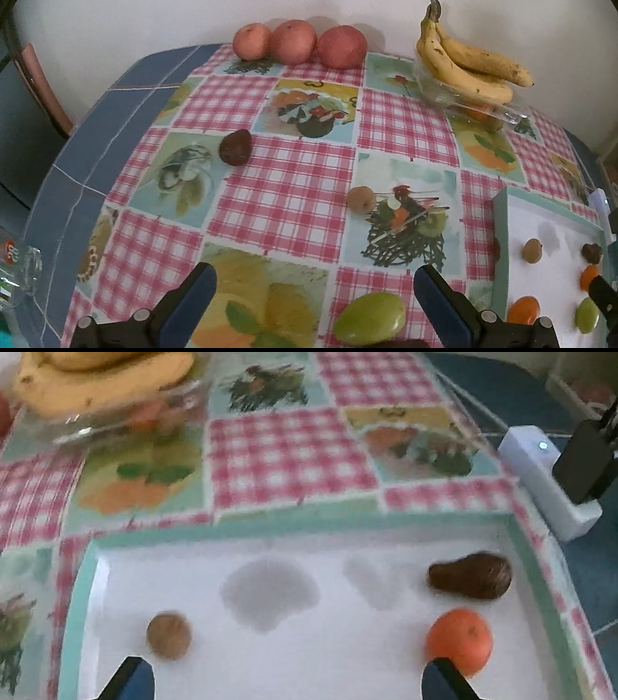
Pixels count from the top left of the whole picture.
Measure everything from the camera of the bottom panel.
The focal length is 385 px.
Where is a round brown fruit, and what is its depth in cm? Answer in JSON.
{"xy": [168, 636], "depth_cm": 19.7}
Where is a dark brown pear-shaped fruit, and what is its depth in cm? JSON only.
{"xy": [471, 575], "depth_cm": 21.4}
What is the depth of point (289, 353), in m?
0.40
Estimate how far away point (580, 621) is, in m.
0.22
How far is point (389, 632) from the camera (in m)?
0.22
